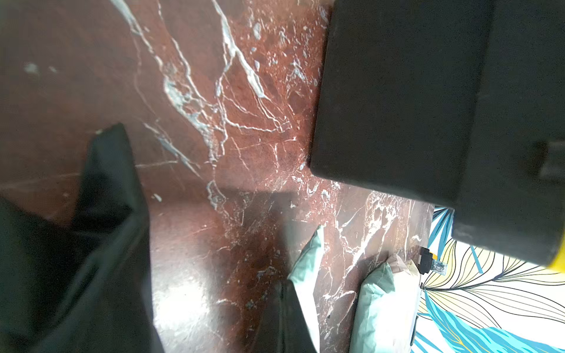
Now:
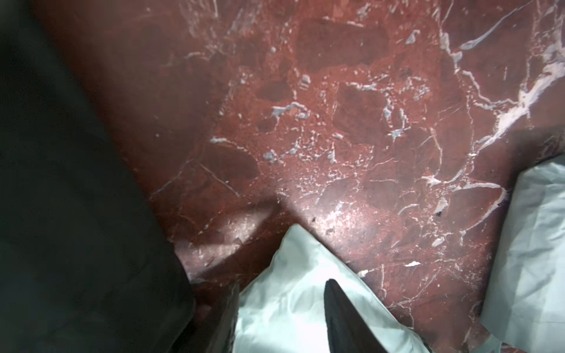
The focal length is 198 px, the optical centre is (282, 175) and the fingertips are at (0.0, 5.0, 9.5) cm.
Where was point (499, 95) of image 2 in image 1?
[354, 245]
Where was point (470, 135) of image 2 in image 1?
[343, 267]
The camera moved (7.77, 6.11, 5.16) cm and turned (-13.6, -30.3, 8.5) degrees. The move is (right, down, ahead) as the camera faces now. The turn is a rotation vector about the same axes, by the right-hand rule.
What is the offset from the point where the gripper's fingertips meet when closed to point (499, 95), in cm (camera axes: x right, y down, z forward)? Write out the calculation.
Same point in image 1: (354, 245)
Lens distortion: small, but non-square pixels can throw off triangulation
Depth ≈ 14.0 cm
Right of the camera ≈ 15.4 cm
Down from the camera ≈ -5.4 cm
Offset = (right, down, depth) − fingertips = (15.4, -5.4, 14.0) − (0.0, 5.0, 9.5) = (15.4, -10.4, 4.5) cm
Is that point where the fingertips would close? no
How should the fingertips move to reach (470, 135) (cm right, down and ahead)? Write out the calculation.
Same point in image 1: (343, 267)
Lens distortion: small, but non-square pixels can throw off triangulation
Depth ≈ 14.2 cm
Right of the camera ≈ 13.6 cm
Down from the camera ≈ -2.7 cm
Offset = (right, down, depth) − fingertips = (13.6, -2.7, 14.2) − (0.0, 5.0, 9.5) = (13.6, -7.7, 4.7) cm
Is that point where the fingertips would close? no
